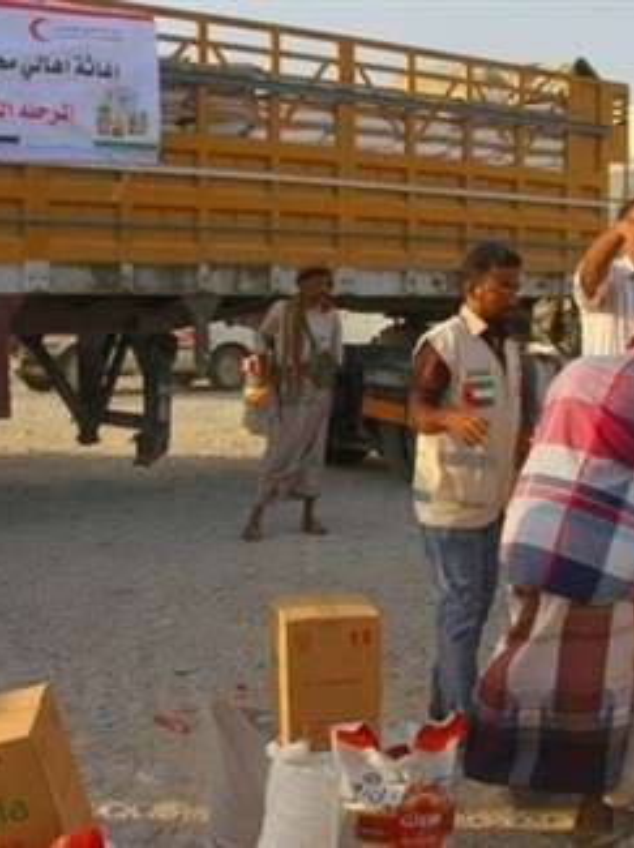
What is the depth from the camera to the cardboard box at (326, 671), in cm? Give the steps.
Edges: (322, 595), (322, 747)
Real size parallel to the image plane ≈ 37.9 cm
Size in pixels = 747 − 595 = 152 px
Focal length ≈ 1420 px
Depth = focal length × real size / size in pixels = 1420 × 37.9 / 152 = 354.1 cm
